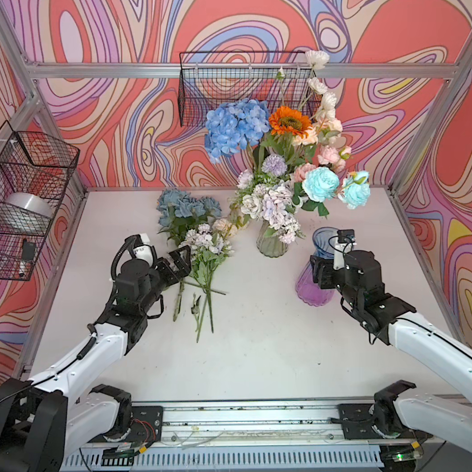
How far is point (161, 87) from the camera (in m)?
0.99
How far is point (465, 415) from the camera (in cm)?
51.5
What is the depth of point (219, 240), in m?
0.97
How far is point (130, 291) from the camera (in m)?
0.63
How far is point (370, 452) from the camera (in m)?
0.72
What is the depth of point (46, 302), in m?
0.98
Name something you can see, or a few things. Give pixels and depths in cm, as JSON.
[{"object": "blue hydrangea stem", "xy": [233, 126], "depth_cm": 72.2}, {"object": "cream pink rose stem", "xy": [324, 130], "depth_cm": 85.3}, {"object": "purple allium flower stem", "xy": [274, 164], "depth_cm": 82.2}, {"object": "white poppy flower stem", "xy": [316, 58], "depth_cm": 76.7}, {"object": "orange artificial daisy flower", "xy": [284, 119], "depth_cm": 77.1}, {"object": "small black device in basket", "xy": [28, 251], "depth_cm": 74.1}]
